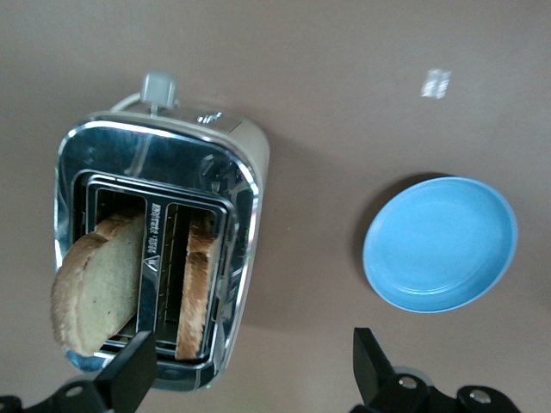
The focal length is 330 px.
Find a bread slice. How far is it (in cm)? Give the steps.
Location: (96, 284)
Endpoints: (89, 356), (100, 222)
Apparent size = √((100 − 89)² + (356 − 222)²) = 134 px
True size ≈ 10.4 cm
Depth = focal length × true size ÷ apparent size = 330 × 10.4 ÷ 134 = 25.6 cm
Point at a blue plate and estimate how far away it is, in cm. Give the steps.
Location: (441, 244)
Endpoints: (366, 274), (514, 215)
Apparent size = √((514 − 366)² + (274 − 215)²) = 159 px
True size ≈ 20.0 cm
Depth = focal length × true size ÷ apparent size = 330 × 20.0 ÷ 159 = 41.5 cm
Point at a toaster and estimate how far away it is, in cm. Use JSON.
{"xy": [167, 158], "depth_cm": 23.2}
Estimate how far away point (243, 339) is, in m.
0.517
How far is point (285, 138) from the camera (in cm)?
40.9
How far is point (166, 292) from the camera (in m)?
0.291
